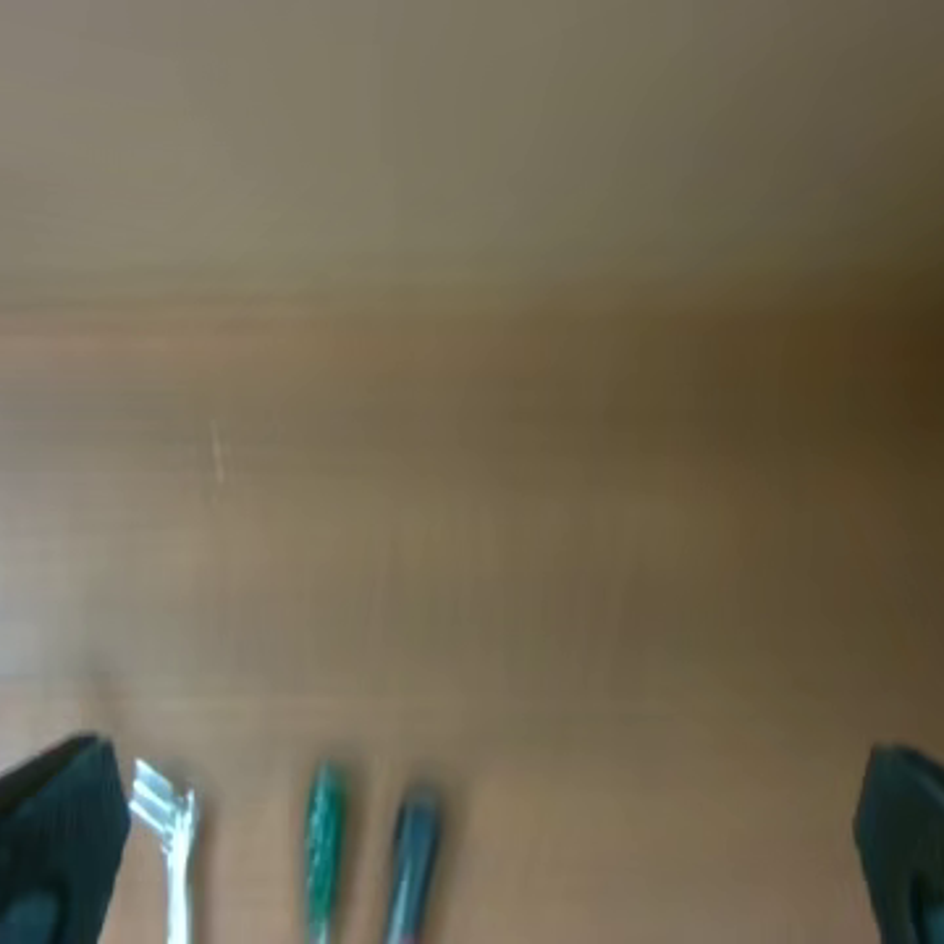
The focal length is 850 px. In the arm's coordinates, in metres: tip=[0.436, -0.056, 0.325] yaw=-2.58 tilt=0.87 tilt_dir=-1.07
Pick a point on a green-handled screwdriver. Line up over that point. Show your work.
Green-handled screwdriver: pixel (326, 803)
Spot straight below the gripper: (446, 847)
Gap right in the image ~ -0.058 m
Gap up in the image ~ 0.019 m
Image right, in the arm's axes = (cos(yaw), sin(yaw)) = (cos(-2.58), sin(-2.58)) = (-0.846, -0.533)
Image up, in the arm's axes = (-sin(yaw), cos(yaw)) = (0.533, -0.846)
Move = gap right * image right + gap up * image up = -0.058 * (-0.846, -0.533) + 0.019 * (0.533, -0.846) = (0.059, 0.015) m
New position = tip + move = (0.436, -0.056) + (0.059, 0.015) = (0.495, -0.041) m
Distance to move = sqrt(0.059**2 + 0.015**2) = 0.061 m
Lined up before the move (within 0.02 m)? 0.061 >= 0.02, so no
